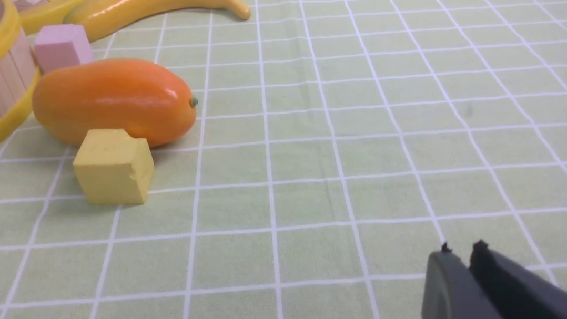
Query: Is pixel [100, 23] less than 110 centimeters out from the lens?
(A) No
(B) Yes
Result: B
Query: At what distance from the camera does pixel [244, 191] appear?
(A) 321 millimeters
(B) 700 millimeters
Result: A
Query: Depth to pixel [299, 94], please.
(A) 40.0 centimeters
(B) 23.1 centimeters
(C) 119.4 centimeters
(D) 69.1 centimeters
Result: A
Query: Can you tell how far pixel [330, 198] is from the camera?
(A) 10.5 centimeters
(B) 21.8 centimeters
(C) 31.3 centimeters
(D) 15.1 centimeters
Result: C
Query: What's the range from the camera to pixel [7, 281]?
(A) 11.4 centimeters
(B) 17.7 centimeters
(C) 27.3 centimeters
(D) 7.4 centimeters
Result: C
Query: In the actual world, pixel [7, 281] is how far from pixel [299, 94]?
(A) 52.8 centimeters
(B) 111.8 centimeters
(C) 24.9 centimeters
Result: C
